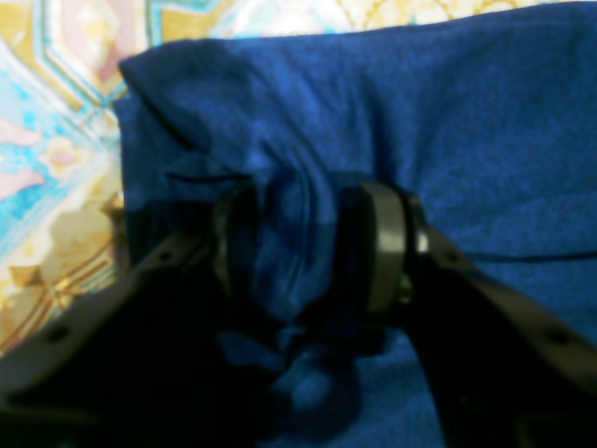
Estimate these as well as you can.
What depth does the camera see the point at x=301, y=354 at? Answer: The point at x=301, y=354 has a depth from the camera of 11.7 cm.
Which object, the point at x=587, y=186 or the point at x=217, y=248, has more distance to the camera? Answer: As for the point at x=587, y=186 and the point at x=217, y=248, the farther away is the point at x=587, y=186.
Distance of the point at x=140, y=83 from the lens? Answer: Seen from the camera, the point at x=140, y=83 lies at a depth of 10.3 cm.
distance camera the point at x=365, y=180 Answer: Measured from the camera, the point at x=365, y=180 is 11.2 cm away.
Tell me the distance from the viewpoint to the point at x=284, y=312. Answer: In this image, the depth of the point at x=284, y=312 is roughly 11.1 cm.
What depth would a depth sensor at the camera report for the point at x=332, y=153? Answer: Seen from the camera, the point at x=332, y=153 lies at a depth of 11.0 cm.
